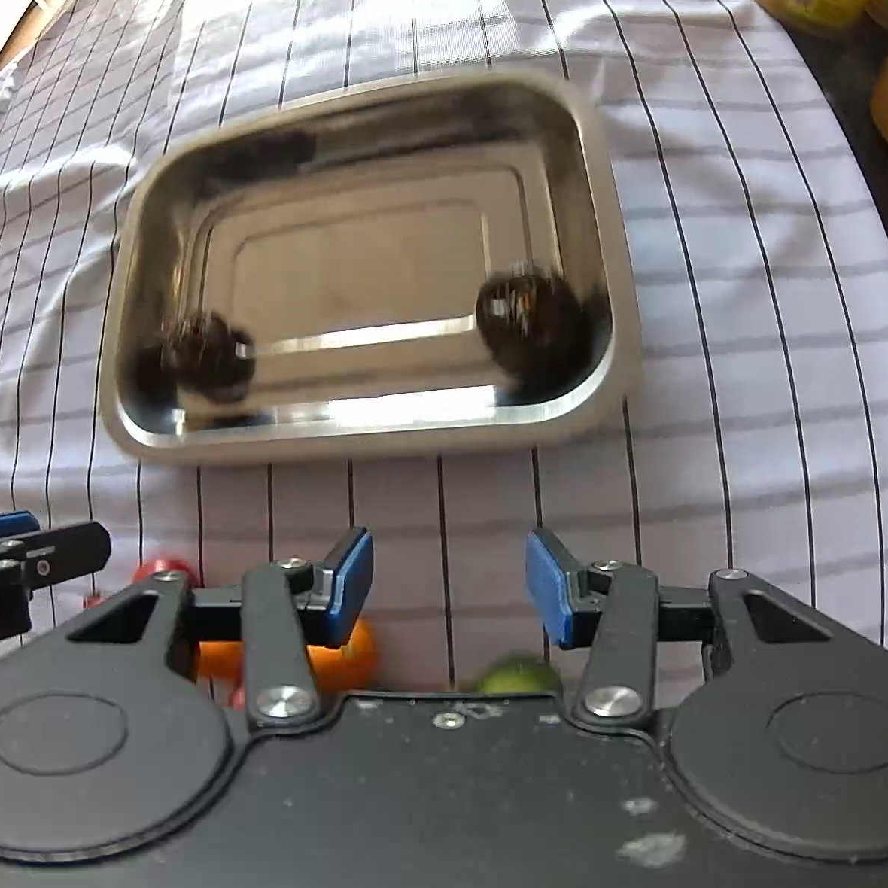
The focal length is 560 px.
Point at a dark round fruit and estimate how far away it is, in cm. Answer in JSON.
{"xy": [531, 318], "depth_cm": 22.0}
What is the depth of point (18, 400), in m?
0.298
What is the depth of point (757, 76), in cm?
25.8
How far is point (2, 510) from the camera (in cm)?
28.6
